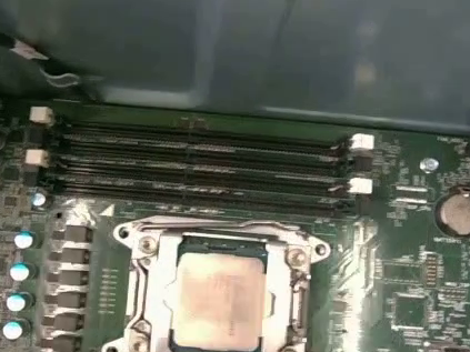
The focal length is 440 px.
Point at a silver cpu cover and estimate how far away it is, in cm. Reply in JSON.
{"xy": [209, 305], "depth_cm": 20.0}
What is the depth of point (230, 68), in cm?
17.5
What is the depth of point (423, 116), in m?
0.20
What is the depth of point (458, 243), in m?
0.21
